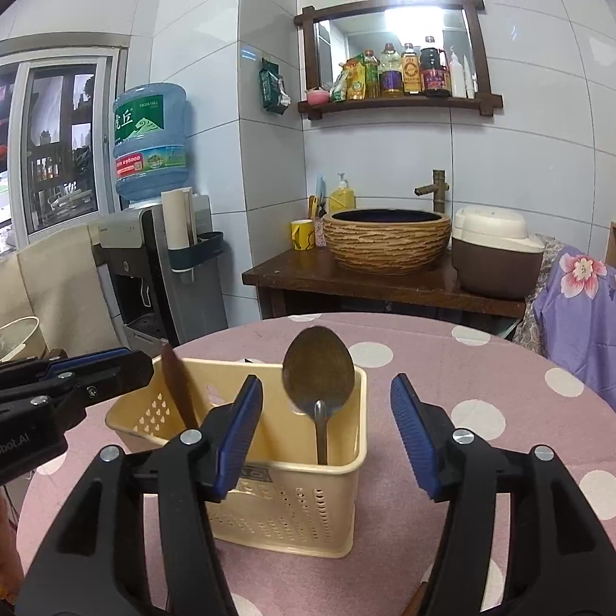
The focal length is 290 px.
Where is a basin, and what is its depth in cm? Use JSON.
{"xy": [366, 240], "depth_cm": 70.5}
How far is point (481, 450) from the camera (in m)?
0.068
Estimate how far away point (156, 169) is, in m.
0.696
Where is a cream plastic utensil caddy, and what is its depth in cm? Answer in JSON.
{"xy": [287, 503], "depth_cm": 12.5}
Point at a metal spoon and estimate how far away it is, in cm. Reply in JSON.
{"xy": [319, 368], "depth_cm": 15.3}
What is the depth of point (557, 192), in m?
0.756
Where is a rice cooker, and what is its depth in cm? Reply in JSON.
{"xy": [495, 255], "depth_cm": 53.2}
